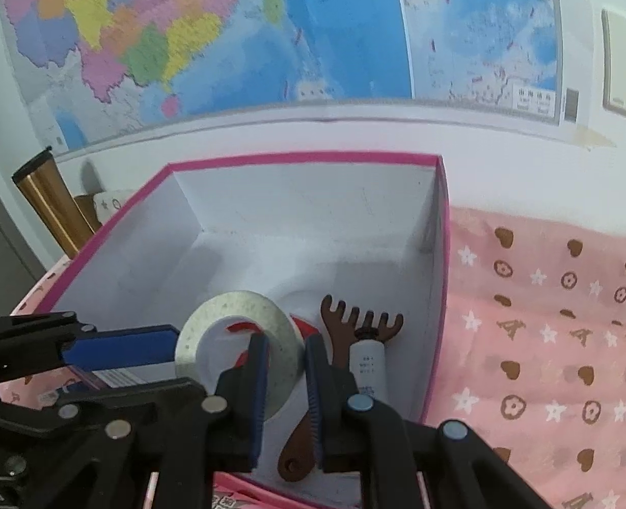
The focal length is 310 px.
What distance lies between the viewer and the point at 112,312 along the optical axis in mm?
268

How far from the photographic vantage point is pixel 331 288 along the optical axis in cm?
28.7

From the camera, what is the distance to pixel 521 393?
0.180m

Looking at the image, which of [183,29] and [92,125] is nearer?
[183,29]

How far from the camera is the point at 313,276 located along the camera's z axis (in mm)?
302

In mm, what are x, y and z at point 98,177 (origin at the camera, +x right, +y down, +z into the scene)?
(-406, -154, 487)

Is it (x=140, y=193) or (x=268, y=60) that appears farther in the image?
(x=140, y=193)

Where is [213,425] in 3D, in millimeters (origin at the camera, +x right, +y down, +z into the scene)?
(-24, 43, 68)

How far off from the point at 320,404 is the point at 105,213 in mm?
556

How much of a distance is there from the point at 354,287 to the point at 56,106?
2.019 ft

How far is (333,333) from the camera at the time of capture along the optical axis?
0.775 feet

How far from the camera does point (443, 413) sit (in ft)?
0.611

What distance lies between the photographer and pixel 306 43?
0.228 meters

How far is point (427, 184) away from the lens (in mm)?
245

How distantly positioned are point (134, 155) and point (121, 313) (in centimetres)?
26.2

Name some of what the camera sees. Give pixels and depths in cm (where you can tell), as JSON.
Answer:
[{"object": "brown rake", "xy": [341, 342], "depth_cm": 23.0}, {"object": "cloth", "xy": [552, 353]}]

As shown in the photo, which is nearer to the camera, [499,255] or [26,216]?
[499,255]

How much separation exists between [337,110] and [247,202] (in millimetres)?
136
